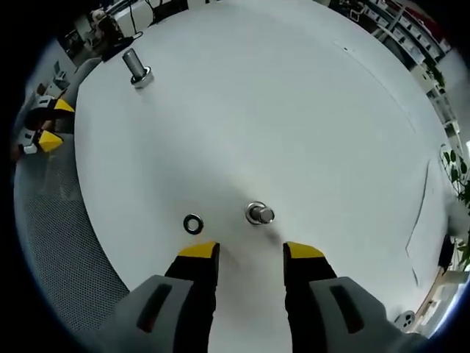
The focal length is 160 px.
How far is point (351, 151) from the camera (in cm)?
15.7
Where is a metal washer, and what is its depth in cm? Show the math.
Pixel: (193, 224)
Edge pixels: (185, 216), (200, 232)
Span in the image = sqrt((200 - 185)^2 + (232 - 216)^2) = 22 px
Actual span ≈ 2.0 cm
Distance from the camera = focal length * actual span / span in the image = 160 * 2.0 / 22 = 14.5 cm
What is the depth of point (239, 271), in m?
0.128
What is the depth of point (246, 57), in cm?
18.5
